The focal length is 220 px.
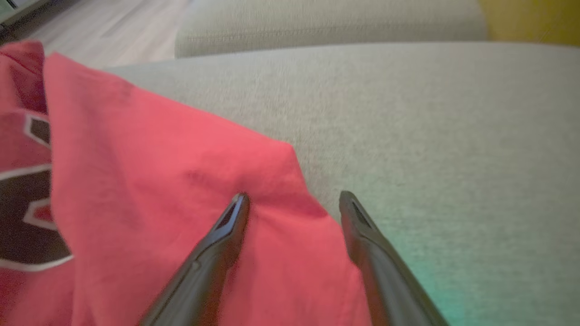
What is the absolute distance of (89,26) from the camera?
1364 millimetres

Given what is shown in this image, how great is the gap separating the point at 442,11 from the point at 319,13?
18.2cm

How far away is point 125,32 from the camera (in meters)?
1.23

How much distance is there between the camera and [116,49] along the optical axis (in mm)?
1124

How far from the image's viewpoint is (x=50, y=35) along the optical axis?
139.1 centimetres

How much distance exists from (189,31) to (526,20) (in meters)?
0.53

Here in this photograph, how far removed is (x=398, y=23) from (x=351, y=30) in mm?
69

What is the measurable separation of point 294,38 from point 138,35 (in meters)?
1.31

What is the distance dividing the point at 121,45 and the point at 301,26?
1295 mm

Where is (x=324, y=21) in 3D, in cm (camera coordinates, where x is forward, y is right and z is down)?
(33.7, 5.2, -24.4)

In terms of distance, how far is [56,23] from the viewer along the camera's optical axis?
4.921 ft

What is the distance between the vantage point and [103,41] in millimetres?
1199

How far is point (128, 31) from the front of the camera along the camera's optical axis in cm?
122.8

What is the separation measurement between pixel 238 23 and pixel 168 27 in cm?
117.7

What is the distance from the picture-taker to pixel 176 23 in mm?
1205

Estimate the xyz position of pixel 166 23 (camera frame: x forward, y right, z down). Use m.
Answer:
(1.220, -0.696, -0.885)

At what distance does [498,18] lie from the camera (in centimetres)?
33.2

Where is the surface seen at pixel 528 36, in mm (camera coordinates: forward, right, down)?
(314, 362, -220)
